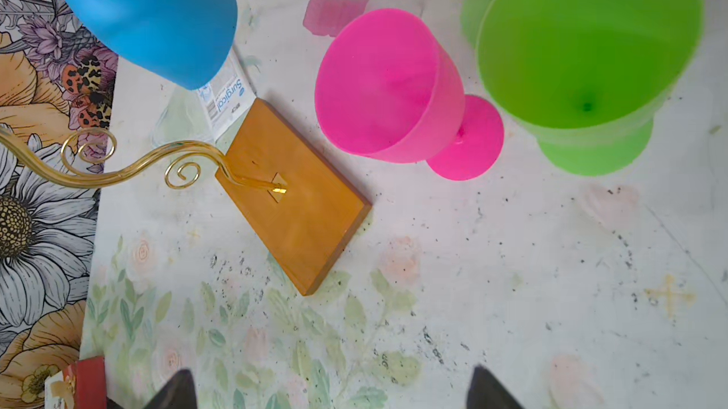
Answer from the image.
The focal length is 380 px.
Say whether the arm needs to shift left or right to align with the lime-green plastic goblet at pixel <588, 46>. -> Right.
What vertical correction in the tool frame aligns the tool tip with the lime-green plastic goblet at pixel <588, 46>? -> 0.046 m up.
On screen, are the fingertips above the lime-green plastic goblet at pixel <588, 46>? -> No.
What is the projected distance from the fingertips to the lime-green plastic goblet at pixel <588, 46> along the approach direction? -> 0.171 m.
